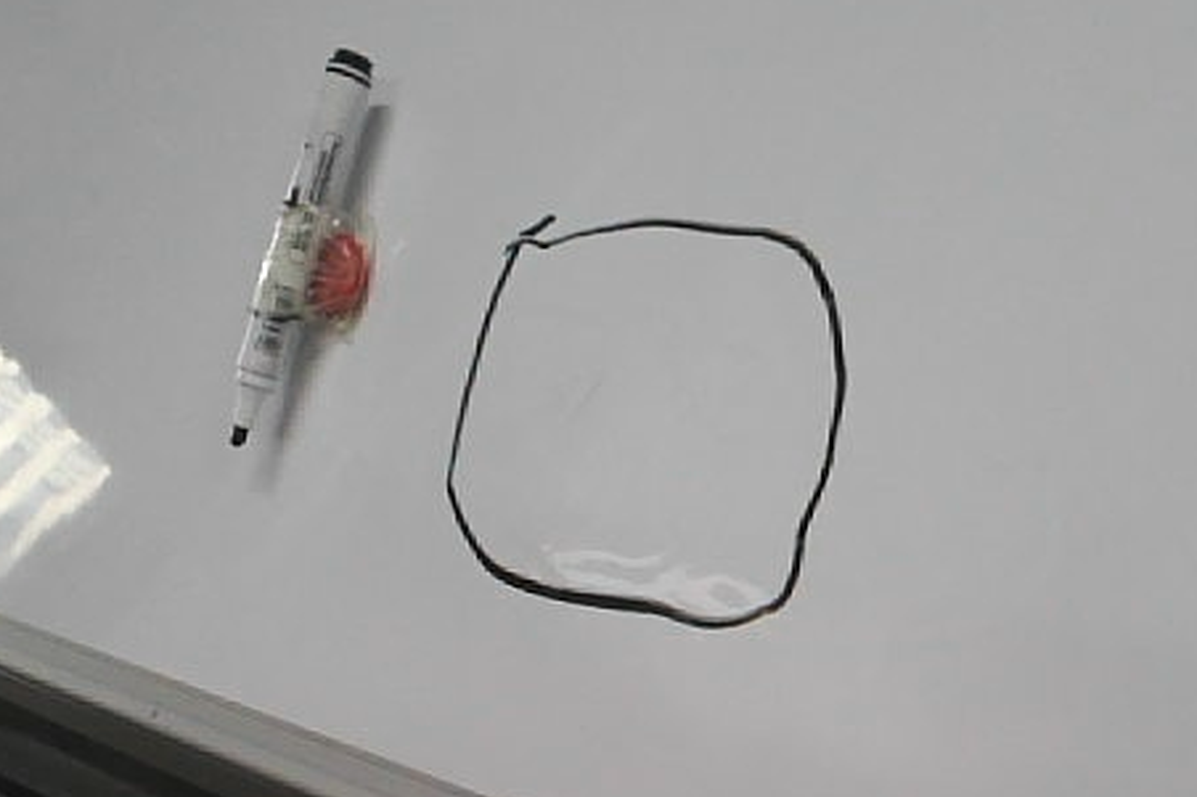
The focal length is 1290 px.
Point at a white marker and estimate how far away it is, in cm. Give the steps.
Position in the image: (327, 154)
Edges: (238, 446), (356, 53)
Apparent span = sqrt((356 - 238)^2 + (446 - 53)^2) = 410 px
Physical span ≈ 14.0 cm
Distance = focal length * physical span / apparent span = 1290 * 14.0 / 410 = 44.0 cm
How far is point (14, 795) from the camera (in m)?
0.696
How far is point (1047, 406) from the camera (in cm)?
32.3
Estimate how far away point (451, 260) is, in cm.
43.4
